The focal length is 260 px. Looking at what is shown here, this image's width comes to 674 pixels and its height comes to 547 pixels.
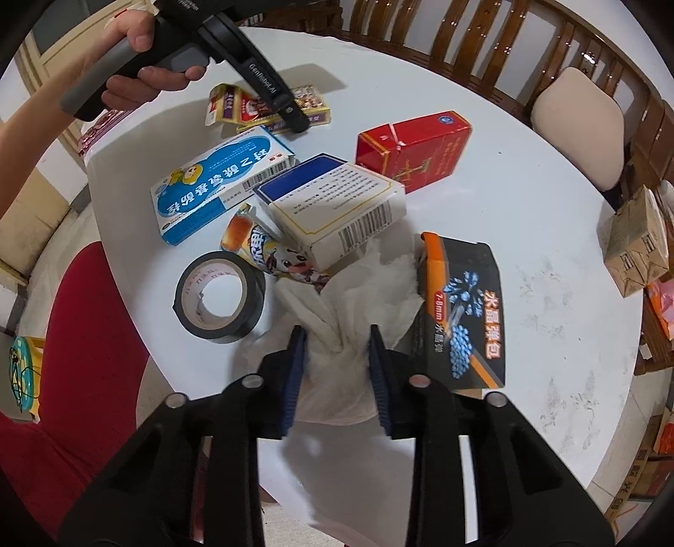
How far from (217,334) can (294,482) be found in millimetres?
99

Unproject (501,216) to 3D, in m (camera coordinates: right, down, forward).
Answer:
(0.136, -0.044, 0.180)

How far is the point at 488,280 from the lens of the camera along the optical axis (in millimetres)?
131

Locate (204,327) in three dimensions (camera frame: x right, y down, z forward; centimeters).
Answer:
(-7.4, 3.2, 13.0)

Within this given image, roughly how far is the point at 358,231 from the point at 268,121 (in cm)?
15.8

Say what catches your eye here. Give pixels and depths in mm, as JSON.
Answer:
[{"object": "light blue medicine box", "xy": [211, 185], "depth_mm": 162}, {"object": "black-orange box", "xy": [464, 312], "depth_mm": 123}, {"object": "black tape roll", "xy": [219, 295], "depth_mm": 154}, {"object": "crumpled white tissue", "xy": [358, 295], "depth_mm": 123}, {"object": "red cigarette box", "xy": [413, 147], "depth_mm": 138}, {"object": "blue-and-white box", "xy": [333, 202], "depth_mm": 127}]

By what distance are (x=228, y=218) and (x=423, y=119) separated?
0.154 metres

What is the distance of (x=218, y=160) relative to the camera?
0.172 meters

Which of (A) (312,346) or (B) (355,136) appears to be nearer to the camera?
(A) (312,346)

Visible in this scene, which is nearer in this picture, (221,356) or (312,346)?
(312,346)

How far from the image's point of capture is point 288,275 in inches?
5.08

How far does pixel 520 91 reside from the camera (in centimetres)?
68.0

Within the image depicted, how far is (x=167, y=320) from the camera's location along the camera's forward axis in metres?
0.148

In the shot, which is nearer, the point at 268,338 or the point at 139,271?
the point at 268,338

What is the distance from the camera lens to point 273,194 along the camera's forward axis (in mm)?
146

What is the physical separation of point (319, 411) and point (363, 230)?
0.090 metres

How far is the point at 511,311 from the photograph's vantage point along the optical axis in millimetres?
149

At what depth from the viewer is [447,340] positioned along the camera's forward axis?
4.63 inches
